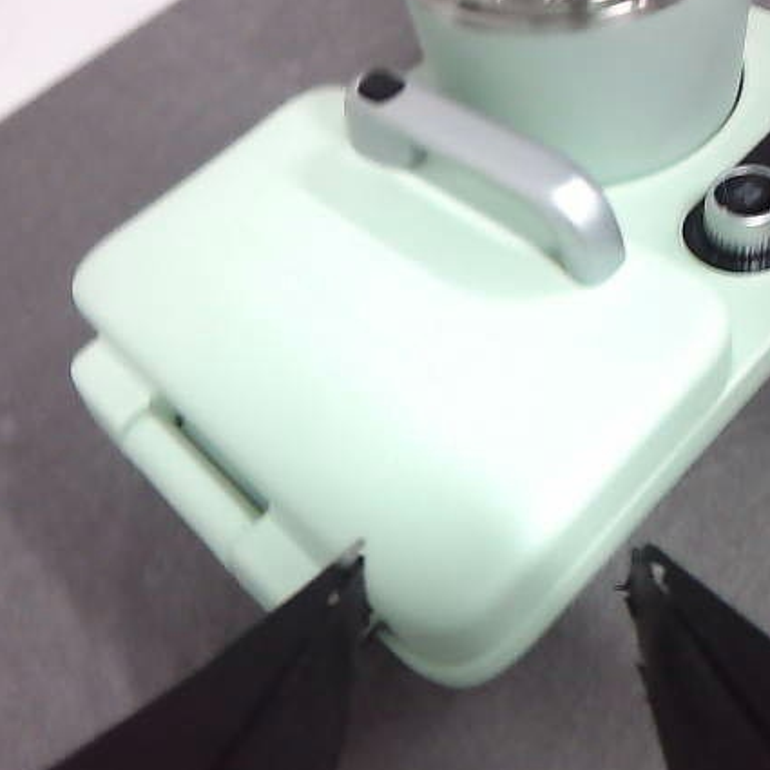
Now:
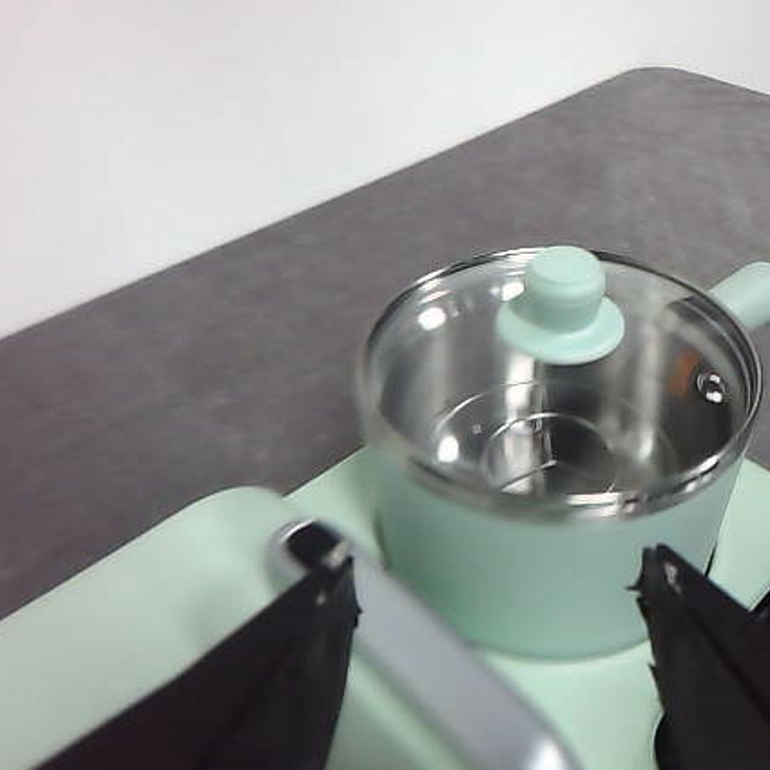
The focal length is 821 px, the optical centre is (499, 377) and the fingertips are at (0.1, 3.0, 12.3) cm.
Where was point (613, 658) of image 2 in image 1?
[655, 175]
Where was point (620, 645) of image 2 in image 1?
[662, 165]
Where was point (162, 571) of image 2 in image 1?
[271, 152]
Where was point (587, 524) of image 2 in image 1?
[609, 24]
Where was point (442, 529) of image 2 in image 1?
[492, 64]
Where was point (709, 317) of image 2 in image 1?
out of view
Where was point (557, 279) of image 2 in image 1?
out of view
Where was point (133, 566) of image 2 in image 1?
[248, 152]
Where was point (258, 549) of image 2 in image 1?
[341, 124]
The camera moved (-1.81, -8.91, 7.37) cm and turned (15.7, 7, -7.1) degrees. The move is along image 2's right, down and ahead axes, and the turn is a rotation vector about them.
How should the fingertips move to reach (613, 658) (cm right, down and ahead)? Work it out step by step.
Match in image 1: (655, 175)
Lens distortion: small
Corrected for the turn = (655, 175) rotated by (-15.7, -7, 7.1) degrees = (559, 419)
Disparity in y = 419 - 658 = -239 px
Pixels from centre = 419 - 377 = 42 px
Depth = (focal length * move down - pixels from centre * move ahead) / disparity = (821 * (-8.91) - 42 * 7.37) / (-239) = (-7315.11 - 309.54) / (-239) = -7624.65 / (-239) = 31.9 cm
Right of the camera = (x - centre x) * depth / focal length = (613 - 499) * 31.9 / 821 = 4.4 cm
Down from the camera = (y - centre y) * depth / focal length = (658 - 377) * 31.9 / 821 = 10.9 cm
Offset = (right, down, depth) - fingertips = (4.4, 10.9, 31.9) - (0.1, 3.0, 12.3) = (4.3, 7.9, 19.6) cm
Between the fingers? no
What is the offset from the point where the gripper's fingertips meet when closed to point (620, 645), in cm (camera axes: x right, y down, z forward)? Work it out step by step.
Match in image 1: (662, 165)
Lens distortion: small
Corrected for the turn = (662, 165) rotated by (-15.7, -7, 7.1) degrees = (566, 410)
Disparity in y = 410 - 645 = -235 px
Pixels from centre = 410 - 377 = 33 px
Depth = (focal length * move down - pixels from centre * move ahead) / disparity = (821 * (-8.91) - 33 * 7.37) / (-235) = (-7315.11 - 243.21) / (-235) = -7558.32 / (-235) = 32.2 cm
Right of the camera = (x - centre x) * depth / focal length = (620 - 499) * 32.2 / 821 = 4.7 cm
Down from the camera = (y - centre y) * depth / focal length = (645 - 377) * 32.2 / 821 = 10.5 cm
Offset = (right, down, depth) - fingertips = (4.7, 10.5, 32.2) - (0.1, 3.0, 12.3) = (4.6, 7.5, 19.9) cm
Between the fingers? no
